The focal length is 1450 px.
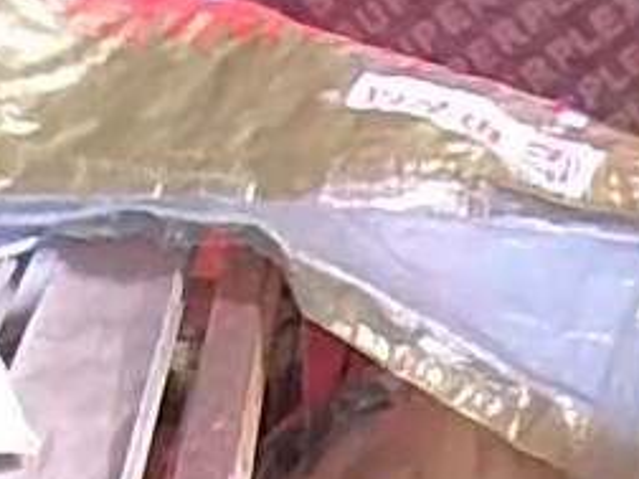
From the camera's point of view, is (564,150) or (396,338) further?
(564,150)

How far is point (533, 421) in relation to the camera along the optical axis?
0.610 m

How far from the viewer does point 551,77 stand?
4.556 feet

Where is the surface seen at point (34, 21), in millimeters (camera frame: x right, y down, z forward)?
(-151, -116, 782)

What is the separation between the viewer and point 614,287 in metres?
0.665

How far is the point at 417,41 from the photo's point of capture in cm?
133.8

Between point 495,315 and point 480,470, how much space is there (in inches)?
3.06

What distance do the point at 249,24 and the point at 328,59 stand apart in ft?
0.217

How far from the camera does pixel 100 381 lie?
54.9 cm

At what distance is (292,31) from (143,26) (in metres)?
0.086

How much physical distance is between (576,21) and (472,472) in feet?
2.636

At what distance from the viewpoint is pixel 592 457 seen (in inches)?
24.00

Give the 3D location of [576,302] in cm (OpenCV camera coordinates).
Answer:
(11.9, 2.9, 66.4)

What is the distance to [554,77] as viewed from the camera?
1.388m

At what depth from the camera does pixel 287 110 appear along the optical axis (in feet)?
2.252

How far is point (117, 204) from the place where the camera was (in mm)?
619

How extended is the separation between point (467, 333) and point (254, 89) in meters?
0.176

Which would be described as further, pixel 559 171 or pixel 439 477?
pixel 559 171

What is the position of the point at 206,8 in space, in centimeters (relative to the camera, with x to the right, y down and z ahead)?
(-6.2, -12.8, 80.8)

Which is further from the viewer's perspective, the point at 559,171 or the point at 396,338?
the point at 559,171

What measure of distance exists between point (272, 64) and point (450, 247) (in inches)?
5.37
